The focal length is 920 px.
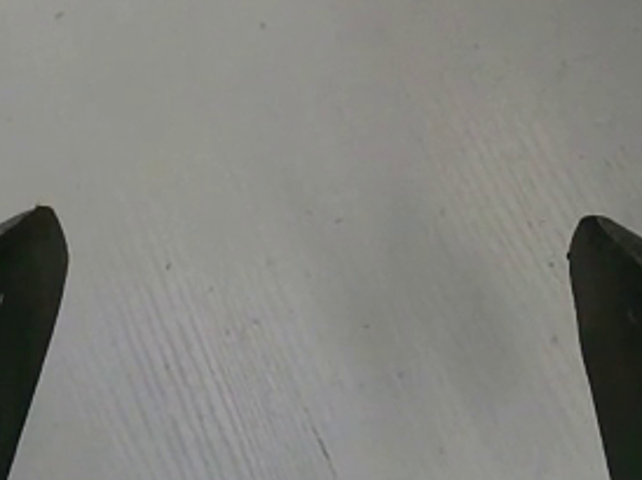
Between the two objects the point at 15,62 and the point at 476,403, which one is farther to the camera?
the point at 15,62

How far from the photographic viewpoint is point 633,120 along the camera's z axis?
289 mm

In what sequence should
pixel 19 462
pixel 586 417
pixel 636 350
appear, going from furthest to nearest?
pixel 19 462 > pixel 586 417 > pixel 636 350

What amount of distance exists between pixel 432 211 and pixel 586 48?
0.07 metres

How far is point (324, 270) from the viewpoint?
30.1 cm

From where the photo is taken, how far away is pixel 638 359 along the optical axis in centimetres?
11.8

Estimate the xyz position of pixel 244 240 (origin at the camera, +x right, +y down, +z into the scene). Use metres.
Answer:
(-0.025, -0.001, 0.305)

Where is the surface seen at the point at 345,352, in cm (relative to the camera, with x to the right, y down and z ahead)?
(0.8, 3.5, 30.0)

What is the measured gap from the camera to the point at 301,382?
0.30m

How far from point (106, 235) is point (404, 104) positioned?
10.8 centimetres

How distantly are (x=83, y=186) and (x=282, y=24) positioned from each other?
8.7cm

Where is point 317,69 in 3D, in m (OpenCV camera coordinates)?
(-0.001, -0.057, 0.303)

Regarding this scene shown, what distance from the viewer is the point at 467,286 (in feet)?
0.97

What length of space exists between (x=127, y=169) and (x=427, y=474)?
5.46 inches

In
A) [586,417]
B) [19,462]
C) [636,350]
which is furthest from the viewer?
[19,462]

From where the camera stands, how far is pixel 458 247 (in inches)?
11.64

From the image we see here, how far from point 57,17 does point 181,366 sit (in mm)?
127

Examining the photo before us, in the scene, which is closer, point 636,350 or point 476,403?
point 636,350

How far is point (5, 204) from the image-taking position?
12.46 inches

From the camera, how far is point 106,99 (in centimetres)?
31.3

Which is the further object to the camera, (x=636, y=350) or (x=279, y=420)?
(x=279, y=420)

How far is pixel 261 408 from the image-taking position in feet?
0.99

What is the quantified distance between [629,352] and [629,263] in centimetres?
1.2
